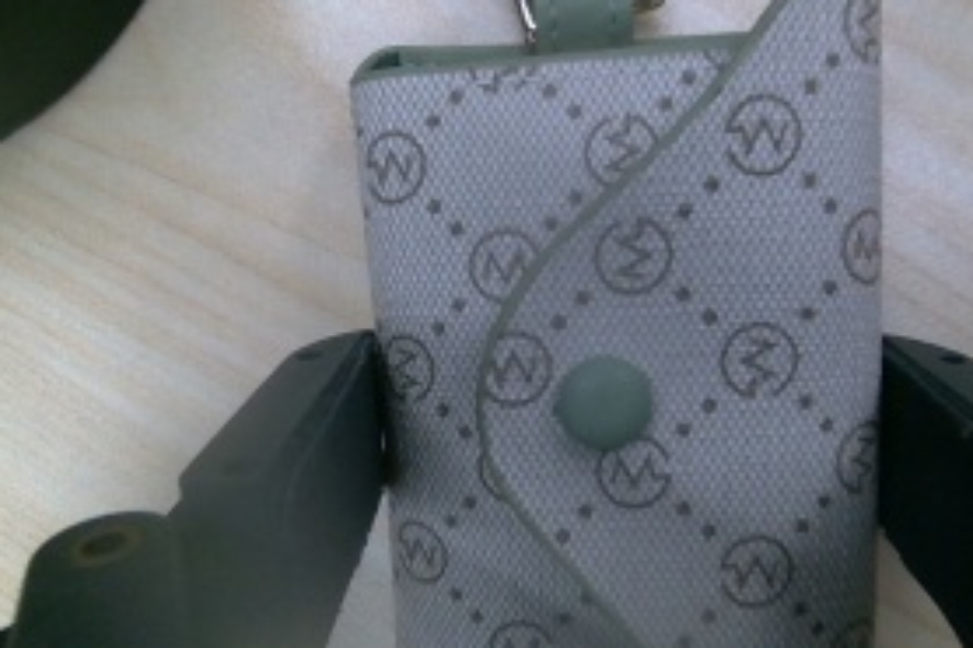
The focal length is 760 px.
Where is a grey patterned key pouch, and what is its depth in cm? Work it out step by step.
Pixel: (621, 190)
Endpoints: (390, 374), (877, 366)
Size in pixels = sqrt((877 - 390)^2 + (374 - 366)^2) = 487 px
Actual size ≈ 5.1 cm
Depth = focal length * actual size / size in pixels = 760 * 5.1 / 487 = 8.0 cm
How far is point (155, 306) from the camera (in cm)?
11.7
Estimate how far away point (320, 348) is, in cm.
8.7
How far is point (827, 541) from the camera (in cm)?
7.6
